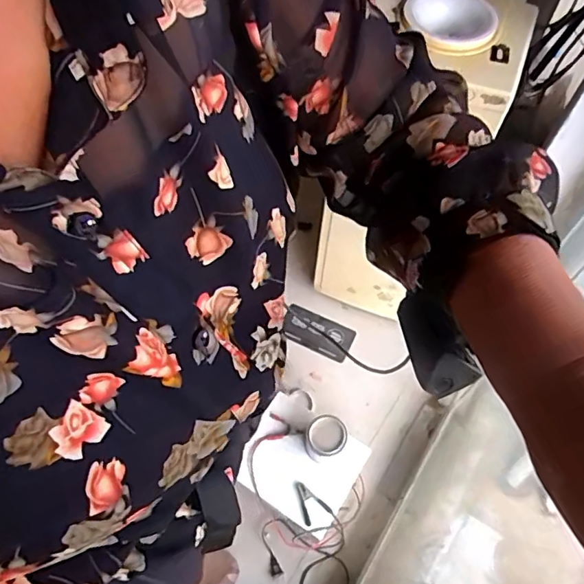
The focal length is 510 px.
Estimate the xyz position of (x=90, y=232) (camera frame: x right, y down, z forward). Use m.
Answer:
(-0.080, -0.024, 0.202)

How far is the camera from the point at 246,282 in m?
0.28

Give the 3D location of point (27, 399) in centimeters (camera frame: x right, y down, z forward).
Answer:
(-10.1, 4.1, 19.6)

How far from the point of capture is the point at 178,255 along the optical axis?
0.811ft

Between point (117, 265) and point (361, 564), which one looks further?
point (361, 564)

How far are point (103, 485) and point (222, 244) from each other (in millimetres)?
124

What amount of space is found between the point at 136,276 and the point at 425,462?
134.6 centimetres

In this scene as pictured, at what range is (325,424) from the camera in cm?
119.6

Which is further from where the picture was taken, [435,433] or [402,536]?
[435,433]

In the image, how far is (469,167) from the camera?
11.42 inches

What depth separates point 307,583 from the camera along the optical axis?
124.5cm

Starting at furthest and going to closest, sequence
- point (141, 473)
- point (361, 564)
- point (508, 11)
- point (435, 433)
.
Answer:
point (435, 433) > point (361, 564) > point (508, 11) > point (141, 473)

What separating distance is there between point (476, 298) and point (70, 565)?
0.968 ft

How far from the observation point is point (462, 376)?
300 mm

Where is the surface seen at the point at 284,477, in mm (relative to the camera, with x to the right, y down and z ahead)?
(-17, 445, 1230)

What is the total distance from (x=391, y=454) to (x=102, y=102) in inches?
55.12

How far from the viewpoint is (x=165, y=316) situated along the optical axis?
242 mm

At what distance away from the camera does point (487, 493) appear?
53.21 inches

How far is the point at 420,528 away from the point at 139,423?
127.2 cm

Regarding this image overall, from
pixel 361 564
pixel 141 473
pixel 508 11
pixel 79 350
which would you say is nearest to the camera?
pixel 79 350

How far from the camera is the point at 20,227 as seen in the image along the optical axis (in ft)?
0.61

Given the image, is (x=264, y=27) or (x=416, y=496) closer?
(x=264, y=27)

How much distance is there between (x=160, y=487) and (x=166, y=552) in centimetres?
21.0
